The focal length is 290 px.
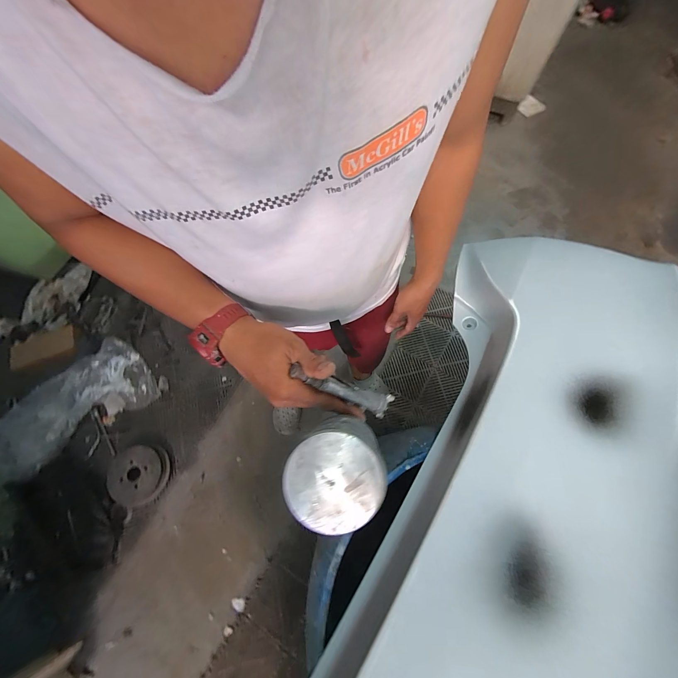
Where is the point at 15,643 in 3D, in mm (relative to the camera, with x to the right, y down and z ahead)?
(-1144, 1079, 1044)

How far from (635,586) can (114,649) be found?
1.587 m

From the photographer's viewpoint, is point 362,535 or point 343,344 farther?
point 343,344

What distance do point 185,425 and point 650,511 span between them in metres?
1.448

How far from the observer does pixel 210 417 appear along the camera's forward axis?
1344mm

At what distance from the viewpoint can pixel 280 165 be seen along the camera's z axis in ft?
0.671

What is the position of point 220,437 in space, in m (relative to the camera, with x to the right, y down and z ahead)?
(-0.526, 0.438, 1.310)

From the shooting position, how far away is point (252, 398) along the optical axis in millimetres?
1367

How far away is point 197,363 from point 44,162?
131.9 centimetres

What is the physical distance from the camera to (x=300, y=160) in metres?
0.205

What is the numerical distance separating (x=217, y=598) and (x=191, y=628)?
0.121m

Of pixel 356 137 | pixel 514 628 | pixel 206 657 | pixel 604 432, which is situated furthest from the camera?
pixel 206 657

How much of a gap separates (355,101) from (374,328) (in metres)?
0.541

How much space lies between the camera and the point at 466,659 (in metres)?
0.298

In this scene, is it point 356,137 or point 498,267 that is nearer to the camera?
point 356,137

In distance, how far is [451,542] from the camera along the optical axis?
0.336 m

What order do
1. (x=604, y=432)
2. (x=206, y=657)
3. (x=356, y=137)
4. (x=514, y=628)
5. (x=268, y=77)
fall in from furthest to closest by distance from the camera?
(x=206, y=657)
(x=604, y=432)
(x=514, y=628)
(x=356, y=137)
(x=268, y=77)

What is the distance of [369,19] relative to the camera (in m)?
0.154

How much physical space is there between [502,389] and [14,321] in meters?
2.180

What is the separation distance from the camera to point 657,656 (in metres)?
0.269

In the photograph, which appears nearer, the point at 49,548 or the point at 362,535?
the point at 362,535

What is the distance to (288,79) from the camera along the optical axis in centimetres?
16.4

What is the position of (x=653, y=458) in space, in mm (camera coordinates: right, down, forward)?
(365, 138, 342)
